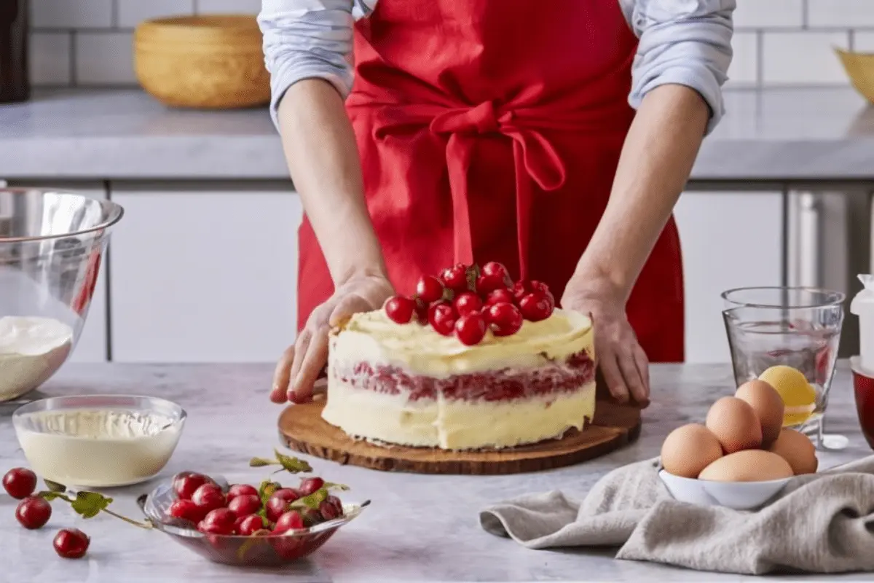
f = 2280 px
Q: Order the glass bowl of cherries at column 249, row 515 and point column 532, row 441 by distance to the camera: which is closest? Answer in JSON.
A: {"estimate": "glass bowl of cherries at column 249, row 515"}
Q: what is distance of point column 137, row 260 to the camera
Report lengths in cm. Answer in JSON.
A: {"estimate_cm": 316.1}
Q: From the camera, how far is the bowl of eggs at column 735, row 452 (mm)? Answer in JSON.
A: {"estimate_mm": 1714}
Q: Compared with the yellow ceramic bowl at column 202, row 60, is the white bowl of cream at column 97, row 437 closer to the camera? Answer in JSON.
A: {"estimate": true}
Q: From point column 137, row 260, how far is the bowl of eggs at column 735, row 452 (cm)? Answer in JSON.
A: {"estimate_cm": 159.0}
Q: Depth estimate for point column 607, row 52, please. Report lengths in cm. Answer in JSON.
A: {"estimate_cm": 244.8}
